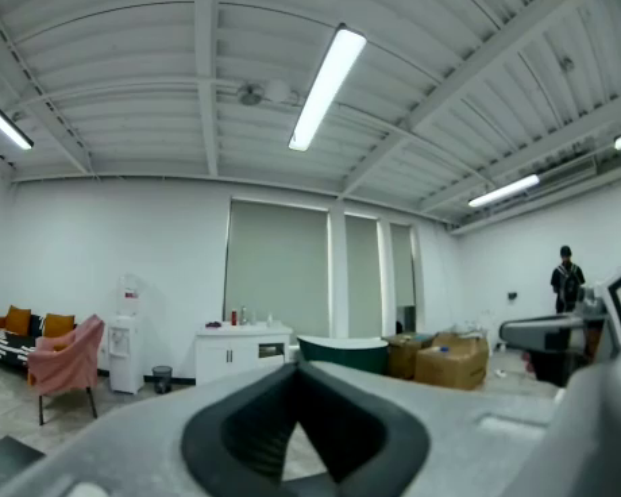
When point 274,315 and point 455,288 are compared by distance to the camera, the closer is point 274,315.
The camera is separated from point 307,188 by 2.84m.
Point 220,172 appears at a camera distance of 2.41m.
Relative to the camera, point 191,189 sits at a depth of 2.45m.
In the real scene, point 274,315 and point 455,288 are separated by 3.80m, point to point.
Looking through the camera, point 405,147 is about 2.27m away.
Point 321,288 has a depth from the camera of 2.92m.
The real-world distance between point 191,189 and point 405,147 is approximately 2.79m.
